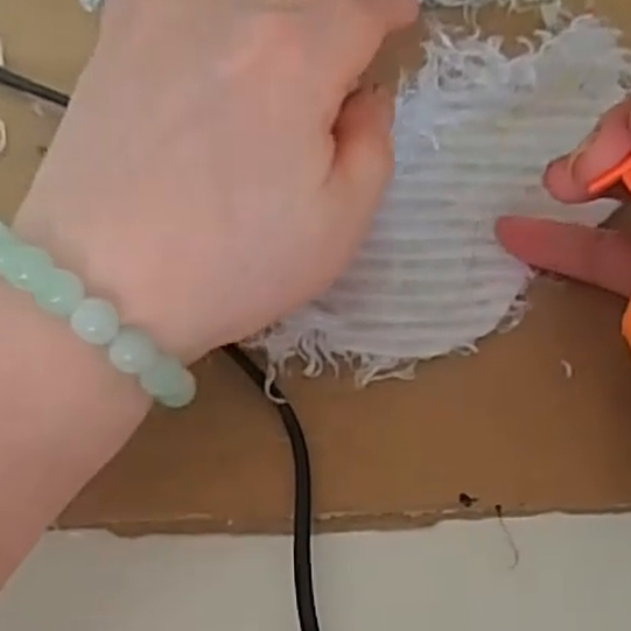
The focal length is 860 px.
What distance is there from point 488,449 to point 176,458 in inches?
3.77

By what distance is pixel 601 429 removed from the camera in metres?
0.26

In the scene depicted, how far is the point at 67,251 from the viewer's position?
0.683ft

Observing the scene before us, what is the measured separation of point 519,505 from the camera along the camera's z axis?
0.25 m

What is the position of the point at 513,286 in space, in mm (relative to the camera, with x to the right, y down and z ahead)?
(63, -8, 271)

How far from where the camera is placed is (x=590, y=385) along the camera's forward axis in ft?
0.85

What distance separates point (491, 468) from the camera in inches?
10.01

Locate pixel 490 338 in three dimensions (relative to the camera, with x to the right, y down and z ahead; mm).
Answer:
(55, 8, 267)

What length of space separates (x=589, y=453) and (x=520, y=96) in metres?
0.12

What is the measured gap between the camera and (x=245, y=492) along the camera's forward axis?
0.864ft

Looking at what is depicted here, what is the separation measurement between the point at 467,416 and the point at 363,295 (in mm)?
49

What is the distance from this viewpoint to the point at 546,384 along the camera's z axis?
26.1 cm

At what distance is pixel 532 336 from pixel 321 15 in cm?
10.6

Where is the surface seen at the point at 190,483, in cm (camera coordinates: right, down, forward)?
(-3.7, 5.2, 26.7)

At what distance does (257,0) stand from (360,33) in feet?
0.10

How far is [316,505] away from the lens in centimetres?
25.6

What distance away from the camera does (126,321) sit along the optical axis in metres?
0.20

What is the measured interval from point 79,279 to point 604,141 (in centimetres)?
13.2
